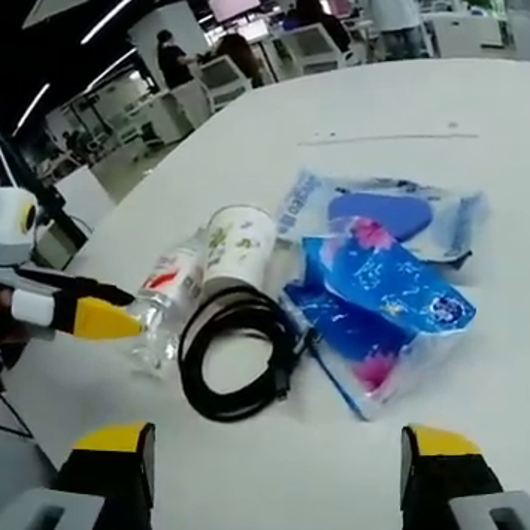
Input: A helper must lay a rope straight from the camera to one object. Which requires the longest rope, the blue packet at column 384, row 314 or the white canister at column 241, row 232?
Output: the white canister
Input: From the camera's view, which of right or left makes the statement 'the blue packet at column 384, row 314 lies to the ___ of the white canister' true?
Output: right
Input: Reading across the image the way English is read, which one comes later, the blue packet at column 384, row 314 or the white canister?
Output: the blue packet
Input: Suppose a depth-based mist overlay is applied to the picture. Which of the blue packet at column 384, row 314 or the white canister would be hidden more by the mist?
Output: the white canister
